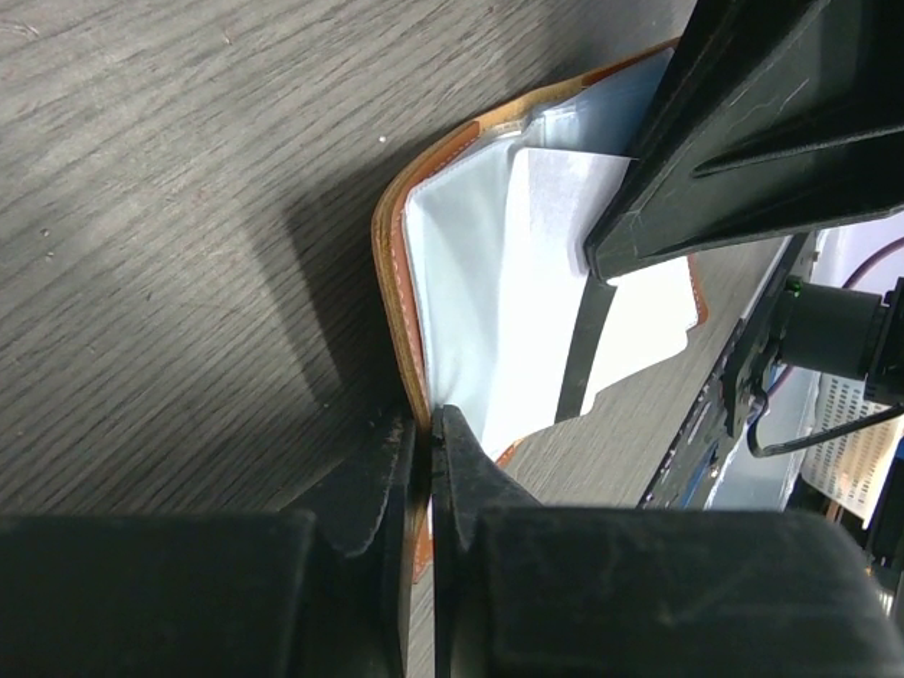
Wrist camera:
If the gripper moves 0.1 meters in the direction it points, is it still short of the dark strip seen at [600, 292], or not?
[A] No
[B] Yes
Answer: A
Lateral offset direction of the dark strip seen at [600, 292] relative to the TCP: left or right?
[A] right
[B] left
Answer: A
